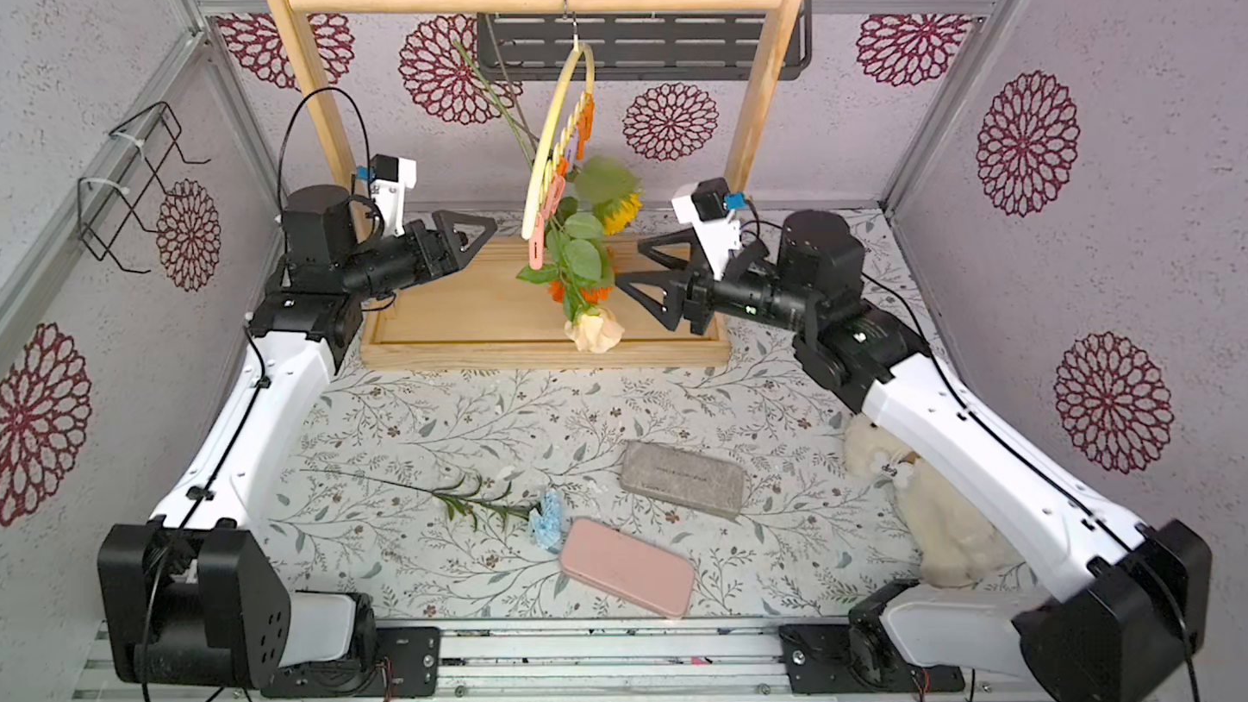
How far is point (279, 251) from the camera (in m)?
1.234
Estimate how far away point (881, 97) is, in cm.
110.9
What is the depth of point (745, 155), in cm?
80.1
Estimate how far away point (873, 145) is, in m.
1.187
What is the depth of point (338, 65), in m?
1.047
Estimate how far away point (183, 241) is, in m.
0.964
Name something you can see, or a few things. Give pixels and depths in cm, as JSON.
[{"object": "blue flower with stem", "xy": [546, 509], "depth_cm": 82.2}, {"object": "grey felt pouch", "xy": [697, 481], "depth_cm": 86.7}, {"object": "pink case", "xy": [634, 570], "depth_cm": 80.7}]
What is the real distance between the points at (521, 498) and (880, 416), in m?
0.513
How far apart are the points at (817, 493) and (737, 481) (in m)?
0.123
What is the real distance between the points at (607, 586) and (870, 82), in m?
0.894
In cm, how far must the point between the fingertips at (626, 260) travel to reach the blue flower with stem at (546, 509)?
35.5
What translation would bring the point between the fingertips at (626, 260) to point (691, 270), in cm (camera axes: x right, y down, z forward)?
5.6, 1.0, -7.1
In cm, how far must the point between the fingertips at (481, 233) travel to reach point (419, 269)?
10.2
